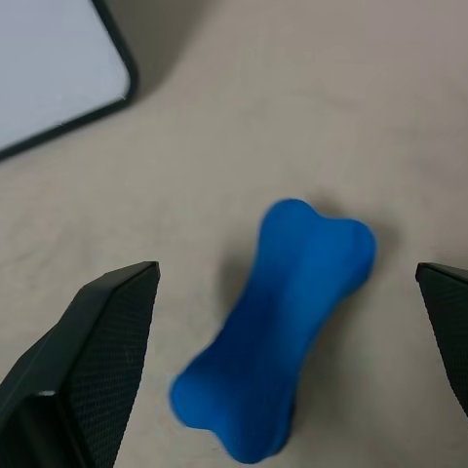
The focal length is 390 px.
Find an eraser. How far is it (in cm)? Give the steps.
Pixel: (279, 331)
Opposite edges: (217, 437), (327, 217)
Apparent size = sqrt((327 - 217)^2 + (437 - 217)^2) = 246 px
Real size: about 6.8 cm
Distance = focal length * real size / apparent size = 390 * 6.8 / 246 = 10.8 cm
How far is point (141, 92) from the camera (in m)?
0.161
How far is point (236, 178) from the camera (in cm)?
13.8
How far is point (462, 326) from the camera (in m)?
0.079
